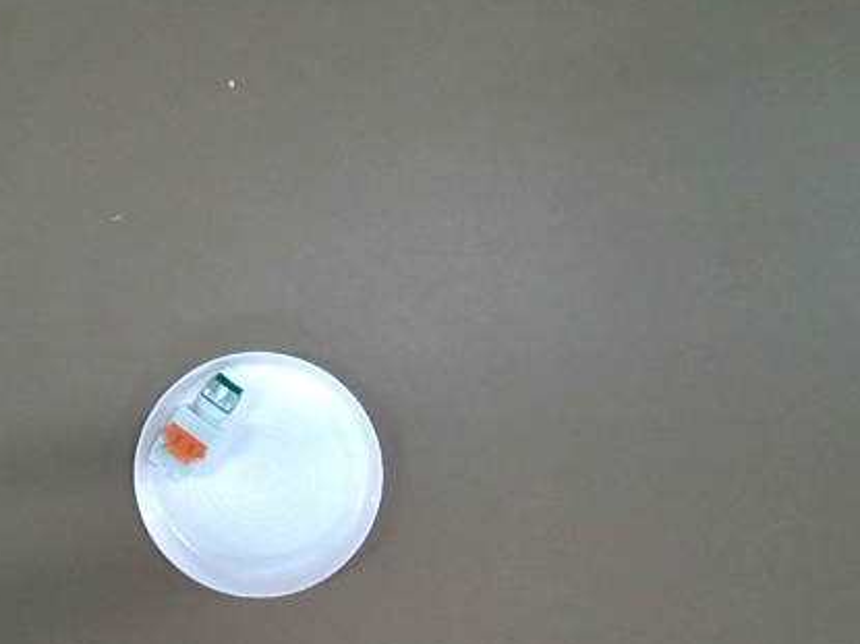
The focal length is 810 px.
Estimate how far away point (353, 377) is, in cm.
61.0
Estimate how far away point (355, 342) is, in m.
0.607
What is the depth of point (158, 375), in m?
0.603
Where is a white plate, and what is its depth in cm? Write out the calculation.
Location: (274, 512)
Edges: (135, 474), (382, 474)
Apparent size = 382 − 135 = 247 px
True size ≈ 18.5 cm
Distance from the camera = focal length × true size / apparent size = 810 × 18.5 / 247 = 60.7 cm
